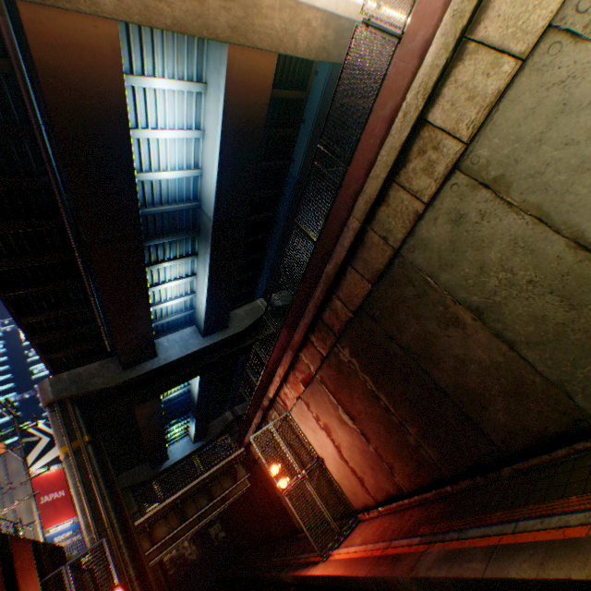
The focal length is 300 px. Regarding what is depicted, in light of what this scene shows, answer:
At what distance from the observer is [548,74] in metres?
4.16

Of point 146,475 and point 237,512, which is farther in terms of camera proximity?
point 146,475

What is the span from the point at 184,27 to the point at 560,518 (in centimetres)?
1325

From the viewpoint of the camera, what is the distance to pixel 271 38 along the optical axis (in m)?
9.74

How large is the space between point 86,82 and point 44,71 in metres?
0.92

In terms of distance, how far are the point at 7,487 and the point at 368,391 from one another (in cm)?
3033

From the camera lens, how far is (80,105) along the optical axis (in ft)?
28.5

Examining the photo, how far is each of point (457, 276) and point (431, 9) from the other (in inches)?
186

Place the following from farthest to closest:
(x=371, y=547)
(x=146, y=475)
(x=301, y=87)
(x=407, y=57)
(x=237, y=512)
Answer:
(x=146, y=475), (x=237, y=512), (x=301, y=87), (x=371, y=547), (x=407, y=57)

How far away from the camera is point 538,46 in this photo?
415cm

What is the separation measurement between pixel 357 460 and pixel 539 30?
461 inches

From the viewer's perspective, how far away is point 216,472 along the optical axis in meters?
19.2

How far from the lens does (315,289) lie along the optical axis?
9.80 meters

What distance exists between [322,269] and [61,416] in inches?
695

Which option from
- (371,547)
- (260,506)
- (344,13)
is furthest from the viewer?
(260,506)

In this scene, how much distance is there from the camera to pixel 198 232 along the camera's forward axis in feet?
53.7

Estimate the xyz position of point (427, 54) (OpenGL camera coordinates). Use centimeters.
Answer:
(224, 410, -502)

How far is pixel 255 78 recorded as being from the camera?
11180mm

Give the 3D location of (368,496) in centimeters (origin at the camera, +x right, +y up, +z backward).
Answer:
(270, -738, -1086)

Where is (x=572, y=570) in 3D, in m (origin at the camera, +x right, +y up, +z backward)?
(3.24, -3.21, -3.45)

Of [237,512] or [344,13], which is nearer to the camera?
[344,13]

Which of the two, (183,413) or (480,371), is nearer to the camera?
(480,371)

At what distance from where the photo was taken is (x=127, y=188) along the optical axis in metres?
11.2
